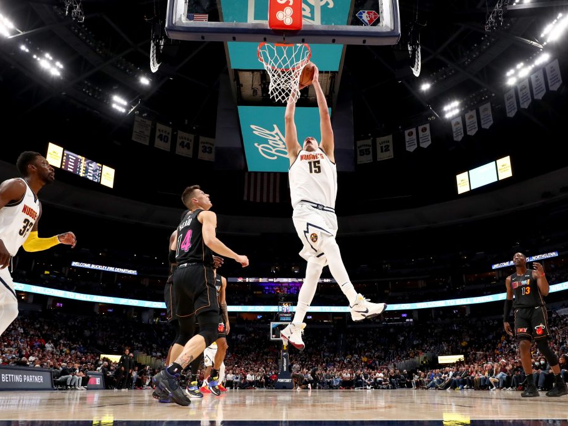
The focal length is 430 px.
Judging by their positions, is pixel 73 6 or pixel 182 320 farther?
pixel 73 6

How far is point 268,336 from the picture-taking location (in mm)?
35516

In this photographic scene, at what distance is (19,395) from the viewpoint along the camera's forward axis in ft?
26.3

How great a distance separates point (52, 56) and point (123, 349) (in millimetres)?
20023

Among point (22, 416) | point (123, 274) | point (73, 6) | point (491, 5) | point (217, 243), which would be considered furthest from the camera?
point (123, 274)

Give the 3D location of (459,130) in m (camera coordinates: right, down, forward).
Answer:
(9.37, -4.39, 23.24)

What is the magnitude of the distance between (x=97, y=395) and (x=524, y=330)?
7.36 meters

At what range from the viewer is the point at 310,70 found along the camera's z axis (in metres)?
4.96

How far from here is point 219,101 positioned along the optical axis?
47.9 feet

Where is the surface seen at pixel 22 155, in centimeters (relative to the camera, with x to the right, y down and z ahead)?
(-251, -55, 411)

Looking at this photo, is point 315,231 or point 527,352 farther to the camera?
point 527,352

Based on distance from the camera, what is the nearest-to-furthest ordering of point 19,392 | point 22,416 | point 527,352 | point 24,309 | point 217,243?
point 22,416
point 217,243
point 527,352
point 19,392
point 24,309

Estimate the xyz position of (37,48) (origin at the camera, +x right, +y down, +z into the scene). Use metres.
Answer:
(-10.99, -7.30, 19.07)

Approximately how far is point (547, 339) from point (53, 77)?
22033 mm

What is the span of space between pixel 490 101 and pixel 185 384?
19498 mm

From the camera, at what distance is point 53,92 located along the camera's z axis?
2145 cm

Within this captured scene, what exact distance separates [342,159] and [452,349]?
23.3m

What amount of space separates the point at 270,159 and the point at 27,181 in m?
11.9

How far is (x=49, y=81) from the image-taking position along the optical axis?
20.5 metres

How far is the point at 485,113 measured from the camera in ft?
71.7

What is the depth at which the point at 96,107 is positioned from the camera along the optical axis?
2259 cm

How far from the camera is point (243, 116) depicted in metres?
14.1
